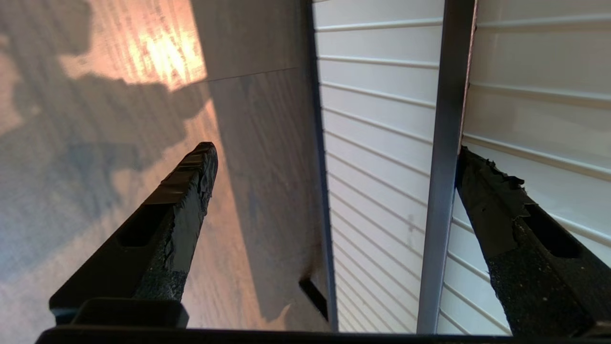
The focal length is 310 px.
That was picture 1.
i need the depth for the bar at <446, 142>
5.5 inches.

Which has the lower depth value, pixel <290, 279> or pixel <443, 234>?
Pixel <443, 234>.

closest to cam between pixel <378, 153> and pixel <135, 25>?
Pixel <378, 153>.

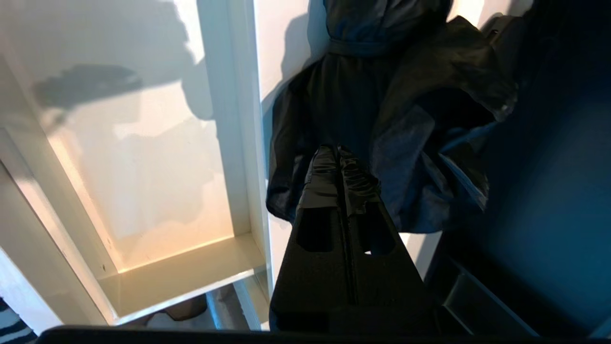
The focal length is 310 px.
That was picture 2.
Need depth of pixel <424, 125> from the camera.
6.7 inches.

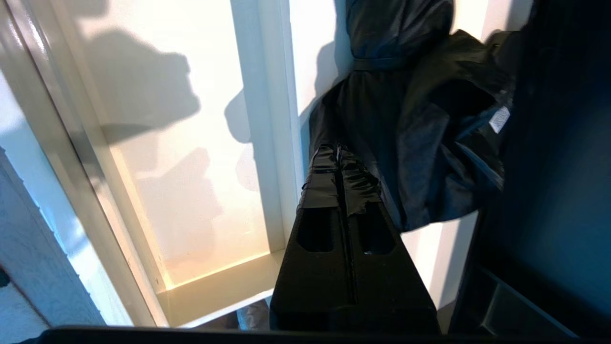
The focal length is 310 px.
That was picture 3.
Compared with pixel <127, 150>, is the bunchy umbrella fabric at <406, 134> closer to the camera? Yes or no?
Yes.

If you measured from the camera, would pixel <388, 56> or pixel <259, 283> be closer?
Pixel <388, 56>.

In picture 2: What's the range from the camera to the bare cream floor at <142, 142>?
12.6 inches.

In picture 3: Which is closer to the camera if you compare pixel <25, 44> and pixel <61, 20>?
Pixel <25, 44>.

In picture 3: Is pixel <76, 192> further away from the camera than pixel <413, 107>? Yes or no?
Yes.

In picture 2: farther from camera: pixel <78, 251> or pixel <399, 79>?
Pixel <78, 251>.

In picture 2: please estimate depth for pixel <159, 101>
12.0 inches.

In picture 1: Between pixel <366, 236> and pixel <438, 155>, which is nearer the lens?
Pixel <438, 155>.

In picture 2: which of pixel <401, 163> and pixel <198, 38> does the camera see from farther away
Pixel <198, 38>.

